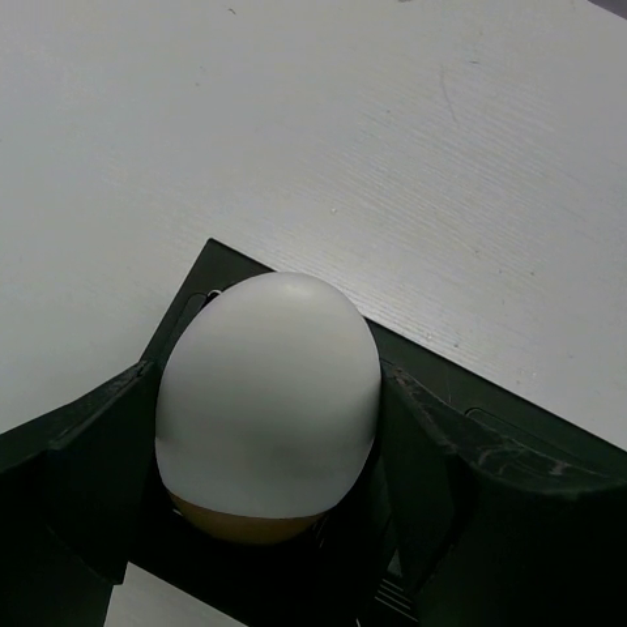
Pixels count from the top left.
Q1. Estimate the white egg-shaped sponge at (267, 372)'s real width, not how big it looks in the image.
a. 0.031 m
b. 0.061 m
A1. b

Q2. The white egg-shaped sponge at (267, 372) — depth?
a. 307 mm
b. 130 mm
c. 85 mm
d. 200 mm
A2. b

